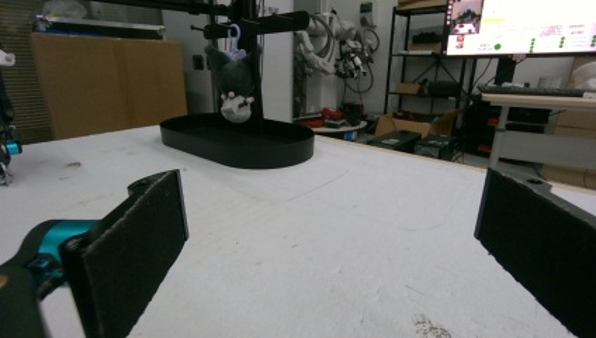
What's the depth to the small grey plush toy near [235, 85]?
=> 503 millimeters
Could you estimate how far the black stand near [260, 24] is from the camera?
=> 457 millimeters
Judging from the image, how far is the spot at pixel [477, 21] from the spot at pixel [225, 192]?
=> 1603 millimeters
